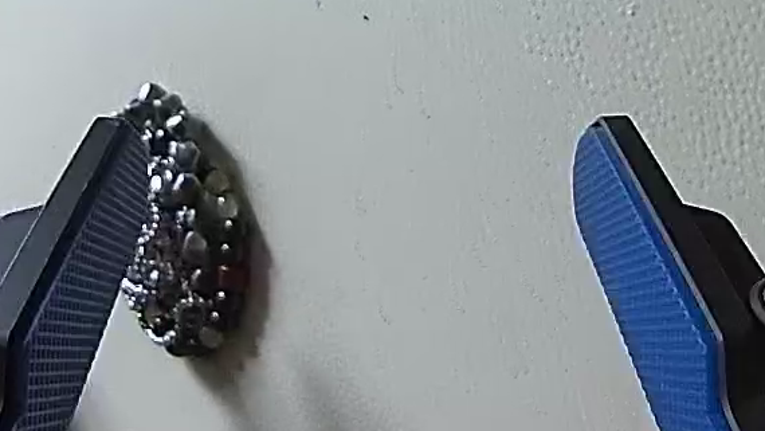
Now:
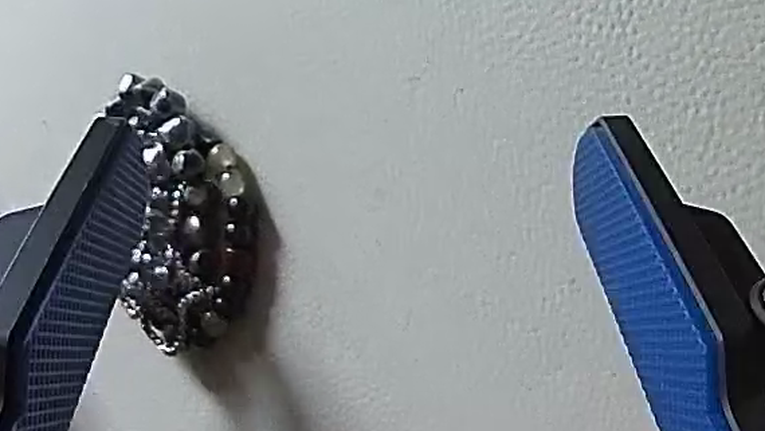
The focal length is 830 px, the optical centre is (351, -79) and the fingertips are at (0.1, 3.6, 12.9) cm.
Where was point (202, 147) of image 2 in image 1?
[200, 172]
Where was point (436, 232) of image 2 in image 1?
[414, 245]
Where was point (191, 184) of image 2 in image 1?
[189, 207]
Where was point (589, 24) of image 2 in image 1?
[541, 53]
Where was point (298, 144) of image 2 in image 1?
[287, 161]
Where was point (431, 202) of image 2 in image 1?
[408, 216]
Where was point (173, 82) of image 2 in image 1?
[176, 90]
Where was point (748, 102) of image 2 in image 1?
[687, 123]
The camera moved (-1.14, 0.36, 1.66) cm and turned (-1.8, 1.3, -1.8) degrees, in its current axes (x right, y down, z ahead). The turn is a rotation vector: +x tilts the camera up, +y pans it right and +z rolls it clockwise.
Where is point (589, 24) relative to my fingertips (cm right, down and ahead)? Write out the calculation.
Match in image 1: (541, 53)
Lens distortion: small
Corrected for the turn = (541, 53) rotated by (1.8, -1.3, 1.8) degrees = (517, 31)
Disparity in x = 517 - 589 = -72 px
Pixels from centre = 517 - 351 = 166 px
Depth = (focal length * move right - pixels from centre * move ahead) / disparity = (830 * (-1.14) - 166 * 1.66) / (-72) = (-946.2 - 275.56) / (-72) = -1221.76 / (-72) = 17.0 cm
Right of the camera ≈ 5.0 cm
Down from the camera ≈ 2.2 cm
From the fingertips = (right, down, depth) - fingertips = (5.0, 2.2, 17.0) - (0.1, 3.6, 12.9) = (4.9, -1.4, 4.1) cm
Is that point where the fingertips would close? no
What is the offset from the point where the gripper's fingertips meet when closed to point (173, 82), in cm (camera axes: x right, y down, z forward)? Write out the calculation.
Match in image 1: (176, 90)
Lens distortion: too large to triangulate
Depth by eye ≈ 23.5 cm
Right of the camera ≈ -5.2 cm
Down from the camera ≈ 4.7 cm
From the fingertips = (right, down, depth) - fingertips = (-5.2, 4.7, 23.5) - (0.1, 3.6, 12.9) = (-5.3, 1.1, 10.6) cm
Is that point where the fingertips would close? no
